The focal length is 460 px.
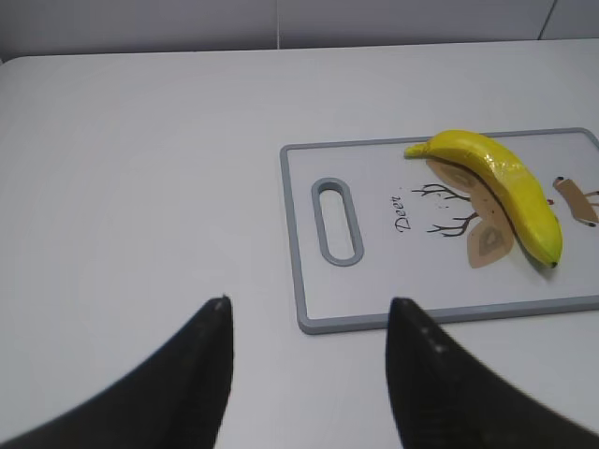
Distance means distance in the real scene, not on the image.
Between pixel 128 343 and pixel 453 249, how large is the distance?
296 mm

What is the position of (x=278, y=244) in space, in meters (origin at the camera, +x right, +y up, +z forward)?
(-0.023, -0.032, 0.440)

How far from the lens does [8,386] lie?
13.84 inches

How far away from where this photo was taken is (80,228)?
45.5cm

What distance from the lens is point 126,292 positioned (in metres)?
0.41

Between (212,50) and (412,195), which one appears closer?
(412,195)

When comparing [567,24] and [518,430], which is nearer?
[518,430]

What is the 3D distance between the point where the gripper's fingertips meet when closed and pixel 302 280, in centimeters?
29.1

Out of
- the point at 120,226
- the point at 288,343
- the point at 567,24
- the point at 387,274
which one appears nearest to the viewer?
the point at 288,343

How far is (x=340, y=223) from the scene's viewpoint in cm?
45.5

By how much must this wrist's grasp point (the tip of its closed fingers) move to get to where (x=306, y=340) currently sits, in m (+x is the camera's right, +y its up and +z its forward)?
(0.001, -0.073, 0.255)

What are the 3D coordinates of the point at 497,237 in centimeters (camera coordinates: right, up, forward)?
(18.6, -2.5, 43.9)

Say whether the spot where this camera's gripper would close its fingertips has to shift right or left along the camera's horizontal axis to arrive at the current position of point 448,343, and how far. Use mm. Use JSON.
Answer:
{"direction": "right", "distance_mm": 28}

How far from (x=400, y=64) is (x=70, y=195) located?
18.06 inches

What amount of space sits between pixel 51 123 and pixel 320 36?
1.266ft

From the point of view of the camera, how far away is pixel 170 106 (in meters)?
0.59

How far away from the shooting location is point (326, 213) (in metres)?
0.46

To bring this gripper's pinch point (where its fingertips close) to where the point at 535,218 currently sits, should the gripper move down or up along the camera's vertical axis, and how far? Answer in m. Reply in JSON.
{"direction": "up", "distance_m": 0.026}

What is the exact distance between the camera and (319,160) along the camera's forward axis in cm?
51.4

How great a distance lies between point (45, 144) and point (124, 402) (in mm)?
554

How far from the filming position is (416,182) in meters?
0.49

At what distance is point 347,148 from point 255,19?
270 mm

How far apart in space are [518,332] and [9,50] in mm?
751

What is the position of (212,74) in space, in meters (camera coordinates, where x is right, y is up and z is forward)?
(-0.124, 0.190, 0.640)

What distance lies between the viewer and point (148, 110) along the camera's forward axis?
1.918 ft

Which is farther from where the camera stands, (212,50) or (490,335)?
(212,50)

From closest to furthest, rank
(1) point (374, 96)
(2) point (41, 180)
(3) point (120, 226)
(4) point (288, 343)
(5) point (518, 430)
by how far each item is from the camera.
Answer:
(5) point (518, 430), (4) point (288, 343), (3) point (120, 226), (2) point (41, 180), (1) point (374, 96)
